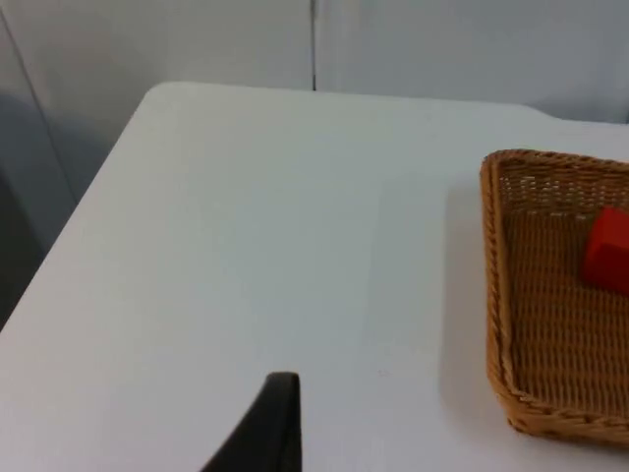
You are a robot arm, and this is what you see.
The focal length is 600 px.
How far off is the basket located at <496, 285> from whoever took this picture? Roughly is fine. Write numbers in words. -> Four hundred sixty-four millimetres
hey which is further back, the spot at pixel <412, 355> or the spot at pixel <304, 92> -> The spot at pixel <304, 92>
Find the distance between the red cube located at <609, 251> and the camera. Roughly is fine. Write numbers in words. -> Four hundred ninety-seven millimetres
